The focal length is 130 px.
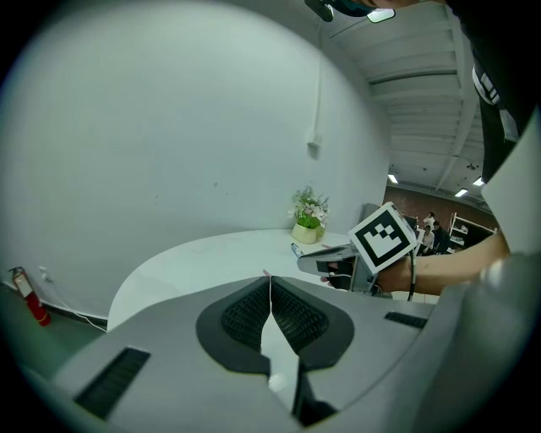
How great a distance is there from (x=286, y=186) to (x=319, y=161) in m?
0.316

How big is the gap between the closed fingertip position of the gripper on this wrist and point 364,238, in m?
0.119

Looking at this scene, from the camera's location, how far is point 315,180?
823mm

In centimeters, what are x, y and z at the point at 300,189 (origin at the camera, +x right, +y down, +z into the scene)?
(20.1, -15.0, 77.6)

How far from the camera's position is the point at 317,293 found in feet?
0.241

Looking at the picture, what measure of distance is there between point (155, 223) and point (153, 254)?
0.155 metres

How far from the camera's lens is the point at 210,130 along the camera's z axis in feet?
1.512

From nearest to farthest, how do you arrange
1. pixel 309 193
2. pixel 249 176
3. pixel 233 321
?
1. pixel 233 321
2. pixel 249 176
3. pixel 309 193

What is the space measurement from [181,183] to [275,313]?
562 millimetres

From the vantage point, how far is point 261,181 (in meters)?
0.640

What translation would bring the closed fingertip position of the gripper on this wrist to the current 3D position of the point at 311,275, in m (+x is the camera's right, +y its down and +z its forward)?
(0.133, 0.151, 0.273)

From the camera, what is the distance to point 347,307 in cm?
5.5

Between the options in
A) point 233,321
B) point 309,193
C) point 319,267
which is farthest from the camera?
point 309,193

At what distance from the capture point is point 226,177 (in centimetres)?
55.2

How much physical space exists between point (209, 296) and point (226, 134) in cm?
60.6

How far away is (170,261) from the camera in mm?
316

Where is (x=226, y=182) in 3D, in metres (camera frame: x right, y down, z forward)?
(-0.188, -0.140, 0.560)

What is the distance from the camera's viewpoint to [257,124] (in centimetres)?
54.9

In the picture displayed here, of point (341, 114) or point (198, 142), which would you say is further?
point (341, 114)

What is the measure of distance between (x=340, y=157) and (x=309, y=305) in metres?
1.119

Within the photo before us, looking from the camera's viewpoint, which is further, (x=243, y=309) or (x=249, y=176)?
(x=249, y=176)

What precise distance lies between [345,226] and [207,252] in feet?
4.137

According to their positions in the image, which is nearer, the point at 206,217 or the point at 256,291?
the point at 256,291

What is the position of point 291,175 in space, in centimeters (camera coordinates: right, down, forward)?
(13.3, -21.7, 71.8)

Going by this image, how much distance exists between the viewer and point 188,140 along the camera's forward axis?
43.3cm

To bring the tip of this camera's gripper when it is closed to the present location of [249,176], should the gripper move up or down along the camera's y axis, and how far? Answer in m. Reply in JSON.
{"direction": "up", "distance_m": 0.232}

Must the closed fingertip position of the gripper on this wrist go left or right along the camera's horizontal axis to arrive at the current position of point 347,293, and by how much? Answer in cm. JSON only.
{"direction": "right", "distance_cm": 4.4}
